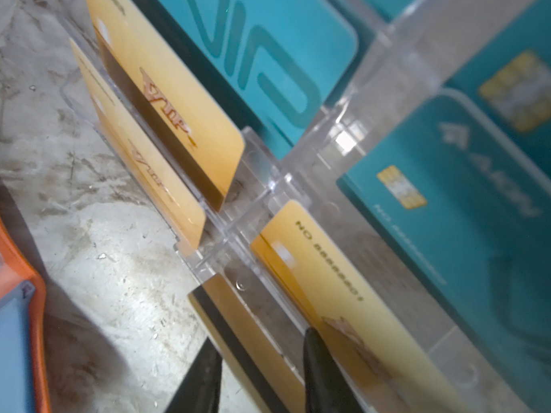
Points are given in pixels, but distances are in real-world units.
Euclidean distance pixel x=20, y=220 to pixel x=92, y=222: 4.5 cm
more distant of pixel x=160, y=86 / pixel x=20, y=220: pixel x=20, y=220
estimated depth of pixel x=20, y=331: 12.7 cm
depth of pixel x=168, y=212: 13.2 cm
pixel x=171, y=97 camera depth: 8.7 cm
distance from camera to pixel x=92, y=222: 14.6 cm
